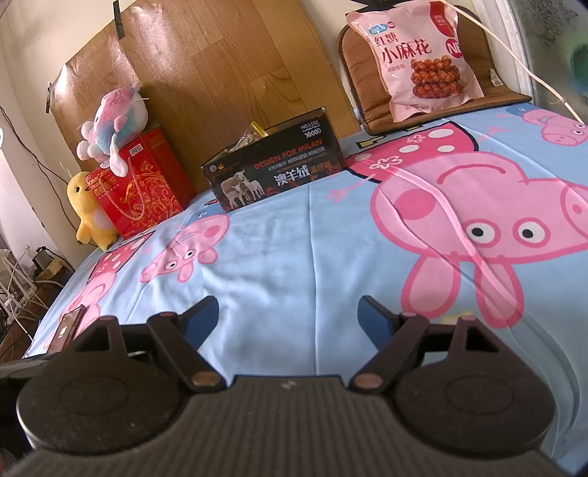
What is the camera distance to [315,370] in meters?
0.151

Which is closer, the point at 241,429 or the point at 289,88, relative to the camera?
the point at 241,429

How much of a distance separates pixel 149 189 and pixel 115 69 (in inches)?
13.28

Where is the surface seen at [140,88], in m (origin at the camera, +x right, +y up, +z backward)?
(-0.330, 0.333, -0.496)

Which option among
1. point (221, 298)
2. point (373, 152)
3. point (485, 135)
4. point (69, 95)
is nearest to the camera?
point (221, 298)

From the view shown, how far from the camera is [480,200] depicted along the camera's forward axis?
0.193 m

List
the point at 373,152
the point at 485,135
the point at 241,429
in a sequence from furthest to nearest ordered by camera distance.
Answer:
the point at 373,152 > the point at 485,135 > the point at 241,429

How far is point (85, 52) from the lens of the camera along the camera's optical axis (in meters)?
0.451

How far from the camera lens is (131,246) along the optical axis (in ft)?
1.726

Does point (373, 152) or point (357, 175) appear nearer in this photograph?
point (357, 175)

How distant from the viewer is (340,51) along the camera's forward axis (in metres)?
0.463

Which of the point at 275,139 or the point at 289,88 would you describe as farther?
the point at 289,88

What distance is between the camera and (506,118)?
28.8cm

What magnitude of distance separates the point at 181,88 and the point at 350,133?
38.8 cm

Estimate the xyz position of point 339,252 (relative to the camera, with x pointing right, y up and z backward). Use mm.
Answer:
(45, -14, -228)

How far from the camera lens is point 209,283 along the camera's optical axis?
0.893 feet

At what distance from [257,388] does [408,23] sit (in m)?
0.554

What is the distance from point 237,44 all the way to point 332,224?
45.0cm

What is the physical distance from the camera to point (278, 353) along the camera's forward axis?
170mm

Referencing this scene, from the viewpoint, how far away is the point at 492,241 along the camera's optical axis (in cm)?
15.9

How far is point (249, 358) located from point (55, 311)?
0.551 metres

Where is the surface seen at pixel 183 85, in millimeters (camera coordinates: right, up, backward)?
(-225, 332, -517)

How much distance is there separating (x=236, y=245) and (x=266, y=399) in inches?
10.77
